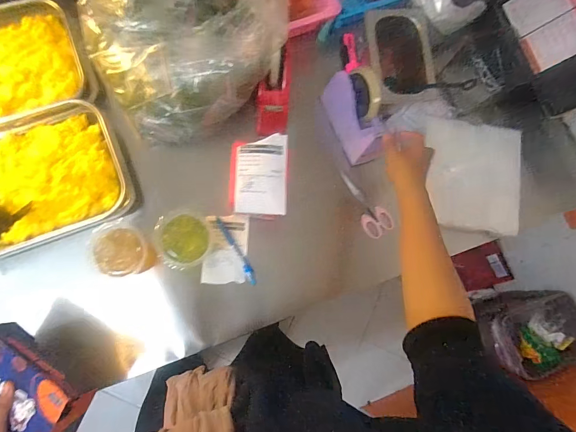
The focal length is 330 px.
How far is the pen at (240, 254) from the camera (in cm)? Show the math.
Edges: (218, 217), (256, 283)
Actual span parallel to the image plane ≈ 13.7 cm
Span in the image = √((256 − 218)² + (283 − 217)²) = 76 px
Distance = focal length × actual span ÷ span in the image = 330 × 13.7 ÷ 76 = 59.5 cm
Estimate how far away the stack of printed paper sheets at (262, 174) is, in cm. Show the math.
Edges: (271, 134), (271, 216)
Actual span parallel to the image plane ≈ 12.4 cm
Span in the image = 216 − 134 = 82 px
Distance = focal length × actual span ÷ span in the image = 330 × 12.4 ÷ 82 = 49.9 cm
